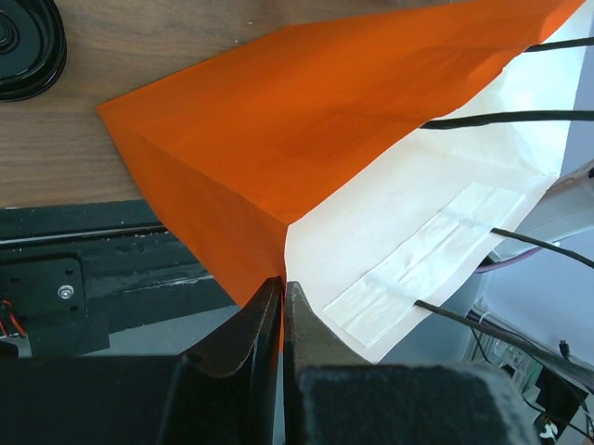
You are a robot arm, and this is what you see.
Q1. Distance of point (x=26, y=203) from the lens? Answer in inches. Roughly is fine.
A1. About 12 inches.

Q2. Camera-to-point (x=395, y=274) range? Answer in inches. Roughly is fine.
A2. About 11 inches.

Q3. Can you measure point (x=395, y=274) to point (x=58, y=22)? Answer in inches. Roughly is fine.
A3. About 12 inches.

